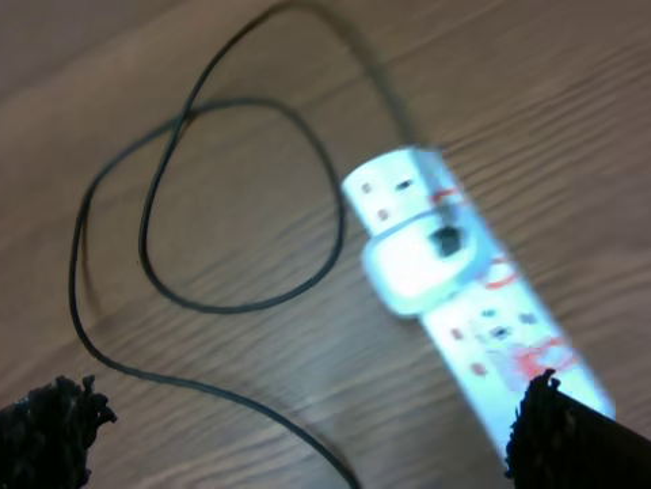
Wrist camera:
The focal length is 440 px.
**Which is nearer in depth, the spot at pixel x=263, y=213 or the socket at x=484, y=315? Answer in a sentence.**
Of the two, the spot at pixel x=263, y=213 and the socket at x=484, y=315, the one nearest the camera is the socket at x=484, y=315.

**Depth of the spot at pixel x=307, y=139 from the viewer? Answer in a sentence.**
The z-distance from the camera to the spot at pixel x=307, y=139 is 345 mm.

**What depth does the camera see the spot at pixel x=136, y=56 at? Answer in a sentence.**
Measured from the camera, the spot at pixel x=136, y=56 is 399 mm away.

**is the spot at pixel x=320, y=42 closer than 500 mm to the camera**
yes

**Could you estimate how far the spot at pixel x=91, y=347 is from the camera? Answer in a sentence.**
Along the camera's viewing axis, the spot at pixel x=91, y=347 is 322 mm out.

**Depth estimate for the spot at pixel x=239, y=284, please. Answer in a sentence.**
The spot at pixel x=239, y=284 appears at a camera distance of 319 mm.

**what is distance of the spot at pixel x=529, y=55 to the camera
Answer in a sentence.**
From the look of it, the spot at pixel x=529, y=55 is 337 mm from the camera.

